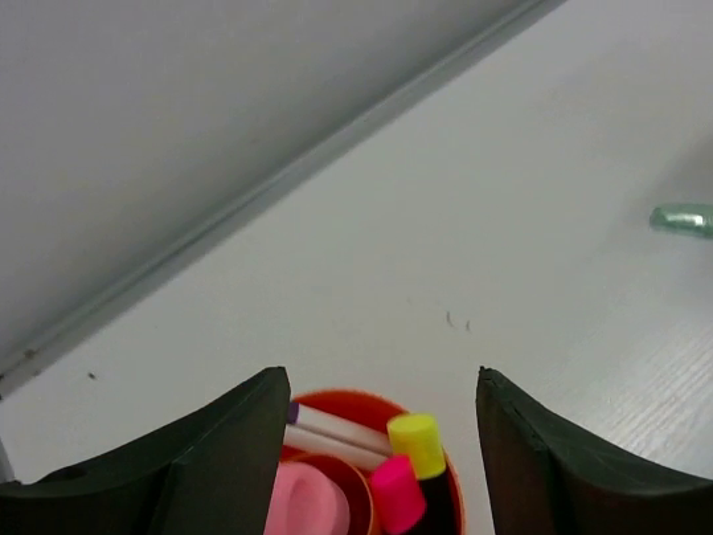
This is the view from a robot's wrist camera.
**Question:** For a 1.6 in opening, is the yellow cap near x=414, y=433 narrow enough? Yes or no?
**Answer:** yes

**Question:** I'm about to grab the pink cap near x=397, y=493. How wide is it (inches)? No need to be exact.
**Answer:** About 1 in.

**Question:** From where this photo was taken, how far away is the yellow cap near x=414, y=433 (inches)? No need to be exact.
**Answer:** Roughly 10 in.

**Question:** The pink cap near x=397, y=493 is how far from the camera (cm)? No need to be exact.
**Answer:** 26 cm or so.

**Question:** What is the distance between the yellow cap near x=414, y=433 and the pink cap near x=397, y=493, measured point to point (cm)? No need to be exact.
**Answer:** Best guess: 3 cm.

